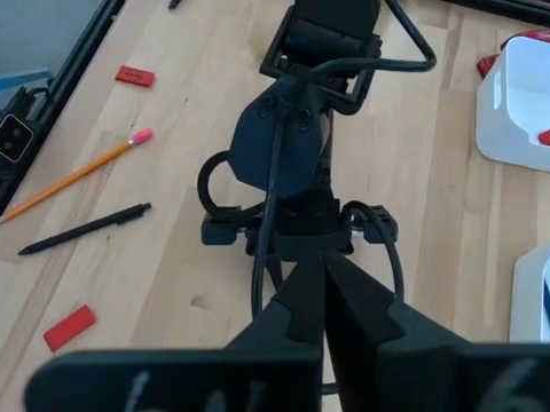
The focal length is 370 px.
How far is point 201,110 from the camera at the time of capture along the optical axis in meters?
0.49

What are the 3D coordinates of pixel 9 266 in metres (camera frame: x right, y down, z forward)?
(-0.286, 0.065, 0.409)

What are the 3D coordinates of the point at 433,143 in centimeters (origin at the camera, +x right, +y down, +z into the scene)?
(21.0, -8.3, 48.3)

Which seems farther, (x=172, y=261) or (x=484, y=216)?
(x=484, y=216)

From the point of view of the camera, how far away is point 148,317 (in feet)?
1.29

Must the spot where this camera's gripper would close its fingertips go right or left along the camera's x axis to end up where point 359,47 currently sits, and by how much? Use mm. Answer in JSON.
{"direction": "right", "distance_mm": 48}

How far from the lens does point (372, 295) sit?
3.00 inches

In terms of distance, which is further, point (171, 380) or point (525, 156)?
point (525, 156)

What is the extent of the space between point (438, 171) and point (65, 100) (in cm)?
49.0

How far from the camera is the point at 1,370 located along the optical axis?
1.224ft

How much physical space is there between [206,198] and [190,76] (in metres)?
0.24

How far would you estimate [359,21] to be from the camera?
0.883 ft

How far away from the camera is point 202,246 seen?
0.42 metres

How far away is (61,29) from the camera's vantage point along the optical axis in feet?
5.12

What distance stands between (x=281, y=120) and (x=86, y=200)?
0.30m

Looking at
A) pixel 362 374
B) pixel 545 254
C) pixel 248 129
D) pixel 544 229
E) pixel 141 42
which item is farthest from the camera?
pixel 141 42

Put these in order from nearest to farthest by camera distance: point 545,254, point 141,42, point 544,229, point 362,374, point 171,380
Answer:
1. point 171,380
2. point 362,374
3. point 545,254
4. point 544,229
5. point 141,42

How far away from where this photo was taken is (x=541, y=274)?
36.9 cm

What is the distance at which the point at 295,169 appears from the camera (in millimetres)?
248

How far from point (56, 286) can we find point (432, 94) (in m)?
0.53

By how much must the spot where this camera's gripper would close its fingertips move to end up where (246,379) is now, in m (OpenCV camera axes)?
(-0.017, -0.002, -0.073)

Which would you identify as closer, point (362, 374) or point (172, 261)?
point (362, 374)

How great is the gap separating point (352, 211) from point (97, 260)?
28.0cm

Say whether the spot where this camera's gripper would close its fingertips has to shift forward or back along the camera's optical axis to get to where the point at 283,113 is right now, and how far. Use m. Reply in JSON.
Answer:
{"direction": "forward", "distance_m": 0.128}

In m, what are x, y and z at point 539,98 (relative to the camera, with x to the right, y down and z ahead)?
(0.377, -0.153, 0.510)

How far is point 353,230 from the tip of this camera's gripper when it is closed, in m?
0.25

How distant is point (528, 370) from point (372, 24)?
0.28m
